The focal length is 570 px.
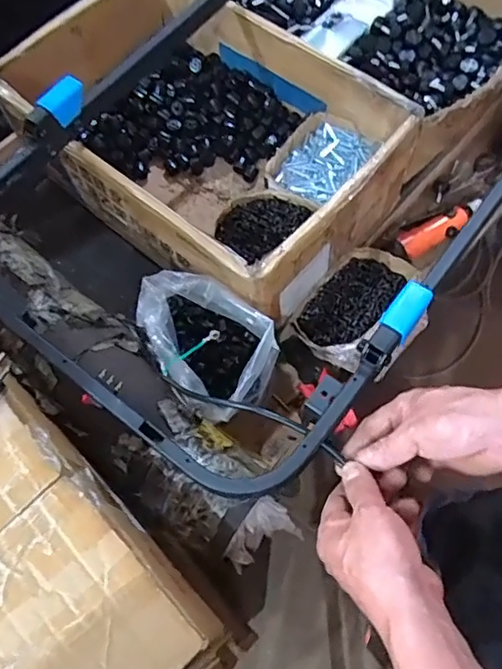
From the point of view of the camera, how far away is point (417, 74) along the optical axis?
0.935m

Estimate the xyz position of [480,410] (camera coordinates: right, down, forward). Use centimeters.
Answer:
(18.5, 6.2, 45.8)

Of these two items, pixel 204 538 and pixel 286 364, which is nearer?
pixel 204 538

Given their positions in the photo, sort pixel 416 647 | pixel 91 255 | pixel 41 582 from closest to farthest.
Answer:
1. pixel 416 647
2. pixel 41 582
3. pixel 91 255

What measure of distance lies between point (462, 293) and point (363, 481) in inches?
50.14

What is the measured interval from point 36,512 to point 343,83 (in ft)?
2.237

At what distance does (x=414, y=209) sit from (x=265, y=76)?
0.329 meters

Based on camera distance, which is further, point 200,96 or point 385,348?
point 200,96

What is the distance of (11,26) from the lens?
154.1cm

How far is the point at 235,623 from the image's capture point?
1.156 m

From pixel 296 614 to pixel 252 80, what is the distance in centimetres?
110.7

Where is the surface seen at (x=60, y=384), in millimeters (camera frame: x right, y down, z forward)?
(-197, 52, 592)

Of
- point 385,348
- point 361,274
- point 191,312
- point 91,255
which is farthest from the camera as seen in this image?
point 91,255

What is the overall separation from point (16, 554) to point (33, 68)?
719 millimetres

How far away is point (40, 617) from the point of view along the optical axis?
432mm

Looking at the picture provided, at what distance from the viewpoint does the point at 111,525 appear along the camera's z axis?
45.7 centimetres

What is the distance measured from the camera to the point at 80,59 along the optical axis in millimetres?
937

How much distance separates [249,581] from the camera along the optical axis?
127.4cm

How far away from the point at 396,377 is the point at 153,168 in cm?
85.3

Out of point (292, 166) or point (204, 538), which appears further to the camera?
point (292, 166)

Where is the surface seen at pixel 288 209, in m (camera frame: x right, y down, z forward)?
(0.054, -0.179, 0.813)

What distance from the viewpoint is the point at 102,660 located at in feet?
1.377

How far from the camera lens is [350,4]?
1.017 metres
